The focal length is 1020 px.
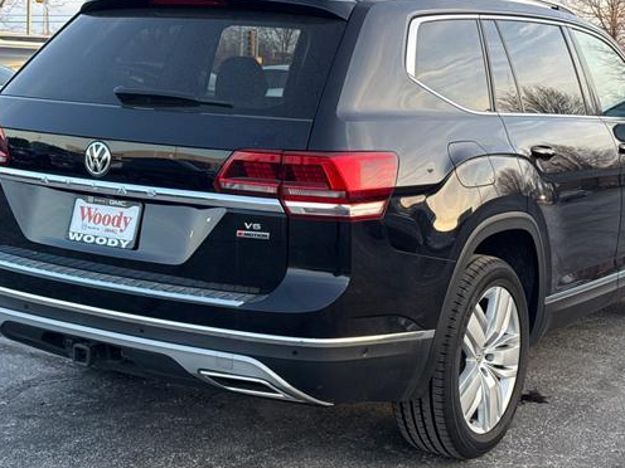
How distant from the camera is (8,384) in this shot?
469cm

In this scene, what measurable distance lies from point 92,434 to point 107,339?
2.54 feet

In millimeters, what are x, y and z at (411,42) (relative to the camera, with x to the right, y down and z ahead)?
(361, -702, 3702)

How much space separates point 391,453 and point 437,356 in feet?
1.92

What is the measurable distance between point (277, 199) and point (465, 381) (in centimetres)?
113

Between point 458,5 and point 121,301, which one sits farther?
point 458,5

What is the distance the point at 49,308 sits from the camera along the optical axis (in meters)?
3.65

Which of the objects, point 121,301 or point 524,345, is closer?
point 121,301

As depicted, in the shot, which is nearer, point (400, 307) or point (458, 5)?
point (400, 307)

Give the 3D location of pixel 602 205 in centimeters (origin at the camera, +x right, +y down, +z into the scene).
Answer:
(136, -13, 473)

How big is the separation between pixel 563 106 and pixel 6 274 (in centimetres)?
253

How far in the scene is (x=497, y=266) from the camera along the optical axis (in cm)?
383

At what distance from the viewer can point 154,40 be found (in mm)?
3781

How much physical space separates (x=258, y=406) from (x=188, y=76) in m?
1.57

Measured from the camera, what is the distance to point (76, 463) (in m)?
3.81

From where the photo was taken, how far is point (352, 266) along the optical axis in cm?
322

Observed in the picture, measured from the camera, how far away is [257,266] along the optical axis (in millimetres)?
3273

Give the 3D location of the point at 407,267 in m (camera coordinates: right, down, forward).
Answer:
(0.32, 0.11, 3.39)

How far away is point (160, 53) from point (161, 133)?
0.45 m

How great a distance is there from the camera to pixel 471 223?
3.65m

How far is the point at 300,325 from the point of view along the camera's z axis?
3208 mm
